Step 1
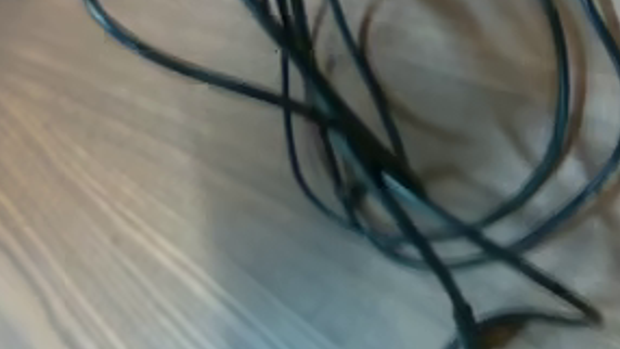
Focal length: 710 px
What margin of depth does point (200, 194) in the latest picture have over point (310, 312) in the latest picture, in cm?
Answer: roughly 6.2 centimetres
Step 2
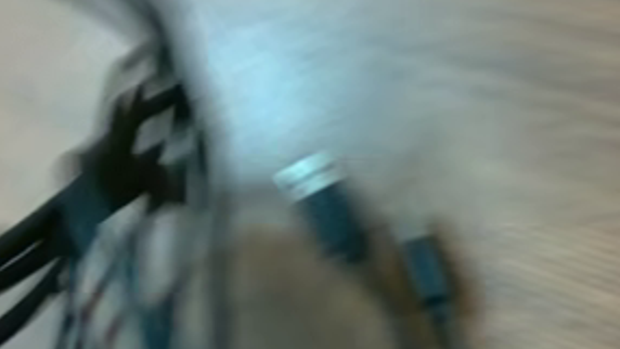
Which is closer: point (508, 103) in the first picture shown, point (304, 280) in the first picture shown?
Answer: point (508, 103) in the first picture shown
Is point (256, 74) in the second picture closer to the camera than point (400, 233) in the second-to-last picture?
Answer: yes
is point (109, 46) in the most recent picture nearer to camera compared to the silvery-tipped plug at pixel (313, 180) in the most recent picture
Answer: no
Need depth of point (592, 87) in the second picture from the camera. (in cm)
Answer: roughly 18.5 centimetres
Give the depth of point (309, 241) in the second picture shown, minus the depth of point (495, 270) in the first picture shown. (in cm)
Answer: -4.1 centimetres
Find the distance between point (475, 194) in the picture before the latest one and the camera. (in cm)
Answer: roughly 25.5 centimetres
